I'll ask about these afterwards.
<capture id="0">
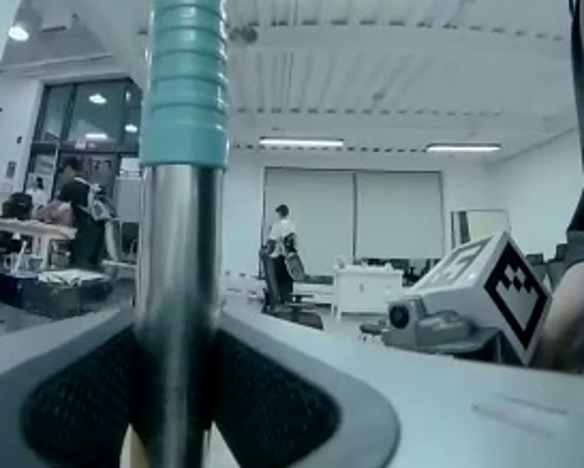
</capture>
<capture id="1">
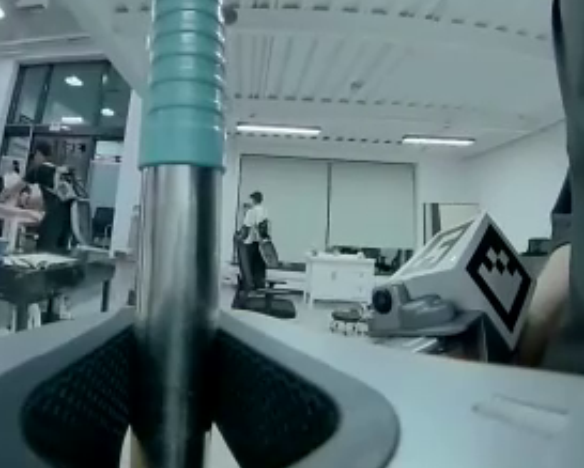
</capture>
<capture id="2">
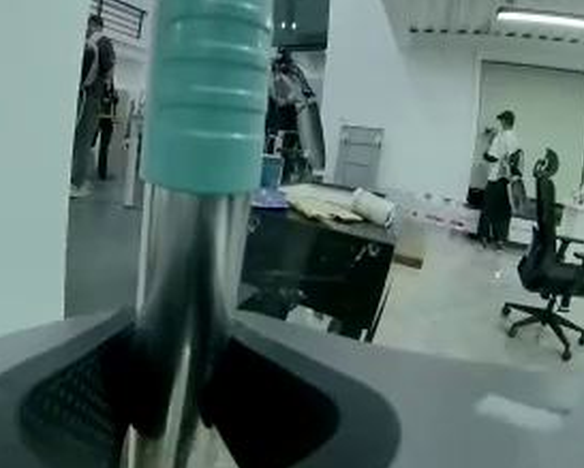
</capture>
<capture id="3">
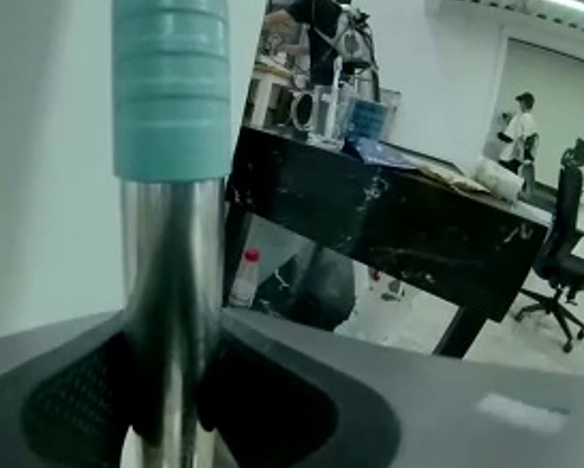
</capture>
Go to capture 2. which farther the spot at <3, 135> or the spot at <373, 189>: the spot at <373, 189>
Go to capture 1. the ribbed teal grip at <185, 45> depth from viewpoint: 7 centimeters
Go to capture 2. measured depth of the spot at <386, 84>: 485 centimeters
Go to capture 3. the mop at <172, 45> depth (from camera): 6 centimeters
